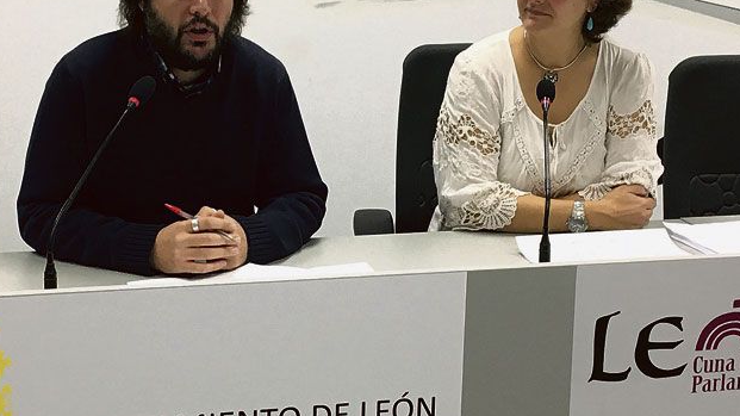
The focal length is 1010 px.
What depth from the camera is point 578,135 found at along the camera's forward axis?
81.8 inches

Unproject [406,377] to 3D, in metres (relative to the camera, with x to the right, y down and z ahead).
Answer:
(0.05, 0.24, 1.46)

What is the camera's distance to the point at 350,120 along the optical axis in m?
3.44

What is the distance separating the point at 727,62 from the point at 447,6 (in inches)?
46.3

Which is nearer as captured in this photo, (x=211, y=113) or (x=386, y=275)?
(x=386, y=275)

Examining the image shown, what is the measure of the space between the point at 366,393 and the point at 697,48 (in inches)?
103

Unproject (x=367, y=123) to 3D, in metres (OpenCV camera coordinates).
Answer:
(-0.01, -0.29, 3.45)

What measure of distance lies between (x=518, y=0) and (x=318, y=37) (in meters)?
1.32

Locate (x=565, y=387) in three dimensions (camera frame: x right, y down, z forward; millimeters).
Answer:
(287, 265, 1531)

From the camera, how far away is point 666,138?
8.06 feet

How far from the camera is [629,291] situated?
154 cm

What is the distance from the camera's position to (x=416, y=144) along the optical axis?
96.2 inches

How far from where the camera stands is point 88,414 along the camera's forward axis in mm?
1338

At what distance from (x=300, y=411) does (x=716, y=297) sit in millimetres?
662

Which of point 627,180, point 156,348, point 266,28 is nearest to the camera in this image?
point 156,348

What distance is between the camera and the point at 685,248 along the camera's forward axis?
167 cm

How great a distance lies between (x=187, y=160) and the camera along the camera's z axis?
185 cm

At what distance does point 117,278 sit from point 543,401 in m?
0.65

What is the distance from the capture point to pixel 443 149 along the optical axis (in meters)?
2.04

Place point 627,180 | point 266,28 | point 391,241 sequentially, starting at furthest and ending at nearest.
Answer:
point 266,28
point 627,180
point 391,241

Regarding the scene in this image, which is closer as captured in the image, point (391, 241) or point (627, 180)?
point (391, 241)

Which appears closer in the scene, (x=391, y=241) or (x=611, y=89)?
(x=391, y=241)

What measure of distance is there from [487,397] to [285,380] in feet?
1.00
